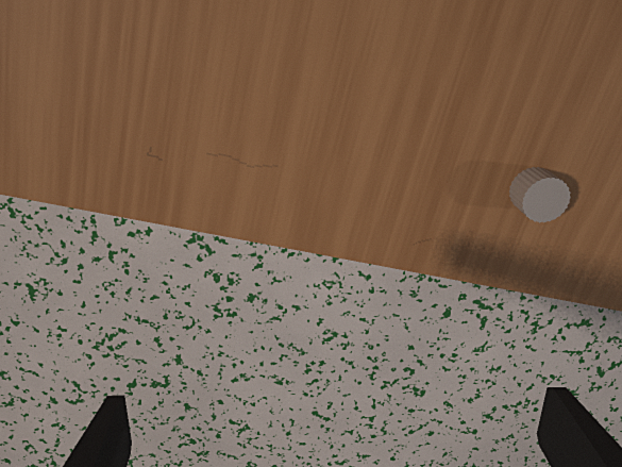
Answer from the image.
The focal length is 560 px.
Identify the one closer to the camera: pixel (168,85) or pixel (79,339).
A. pixel (79,339)
B. pixel (168,85)
=> B
Depth reading at pixel (251,293)?
A. 24 cm
B. 16 cm
C. 35 cm
=> A
please estimate depth for the cap seen at (539,195)
A. 47 cm
B. 21 cm
C. 32 cm
=> B
i need the depth for pixel (616,436)
A. 16 cm
B. 9 cm
C. 29 cm
D. 52 cm
=> C
Which is farther away in this picture, pixel (267,152) or pixel (45,459)?
A. pixel (45,459)
B. pixel (267,152)
=> A
Please tell me the depth of pixel (612,276) as seen from the camera.
A. 9 cm
B. 25 cm
C. 15 cm
=> B
